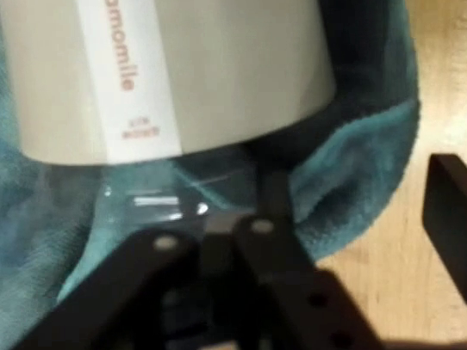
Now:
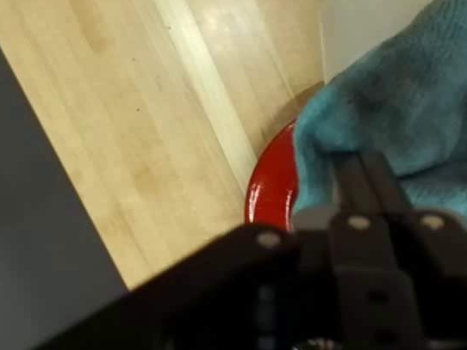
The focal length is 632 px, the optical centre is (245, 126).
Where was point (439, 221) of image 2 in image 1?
on the gripper
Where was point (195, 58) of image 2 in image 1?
out of view
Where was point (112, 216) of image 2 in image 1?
out of view
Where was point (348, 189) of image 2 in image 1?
on the gripper
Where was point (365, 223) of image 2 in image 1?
on the gripper
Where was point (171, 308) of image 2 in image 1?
on the gripper
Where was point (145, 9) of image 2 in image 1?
out of view
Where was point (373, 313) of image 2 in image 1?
on the gripper
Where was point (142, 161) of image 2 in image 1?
out of view
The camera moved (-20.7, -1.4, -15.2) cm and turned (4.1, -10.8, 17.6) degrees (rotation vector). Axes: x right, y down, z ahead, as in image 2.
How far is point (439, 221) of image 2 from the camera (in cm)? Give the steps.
Match in image 1: it moves with the camera, so can't triangulate
Estimated depth ≈ 12.7 cm
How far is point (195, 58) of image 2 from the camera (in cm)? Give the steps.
Match in image 1: out of view, so can't triangulate
Estimated depth ≈ 51.0 cm
